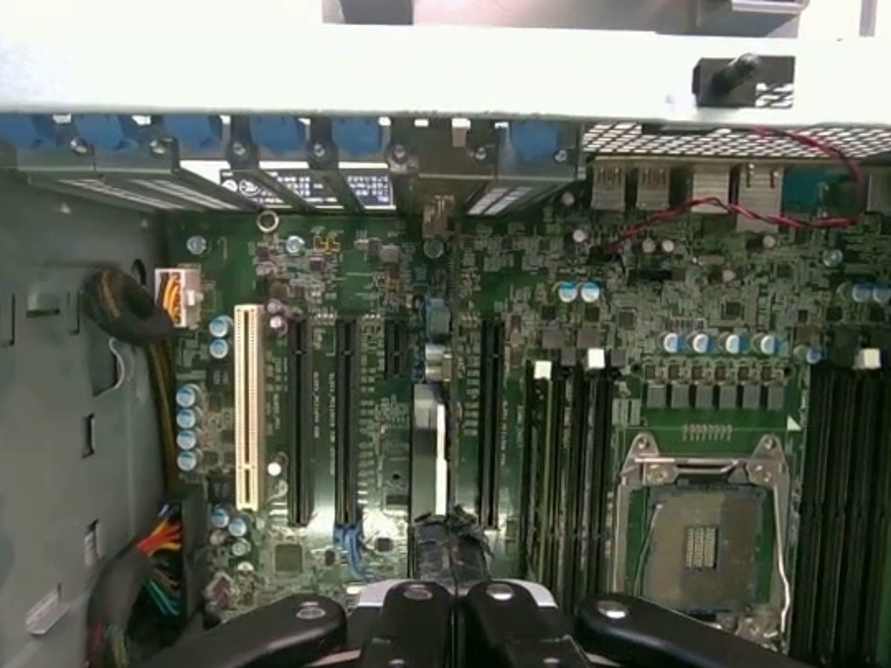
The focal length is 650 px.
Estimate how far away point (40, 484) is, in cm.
19.3
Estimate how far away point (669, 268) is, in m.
0.275
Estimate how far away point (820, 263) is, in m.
0.275
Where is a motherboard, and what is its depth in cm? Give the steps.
Location: (573, 371)
Endpoints: (179, 432), (856, 416)
Apparent size = sqrt((856 - 179)^2 + (432 - 416)^2) = 677 px
Actual size: about 29.1 cm
Distance from the camera = focal length * actual size / apparent size = 650 * 29.1 / 677 = 27.9 cm
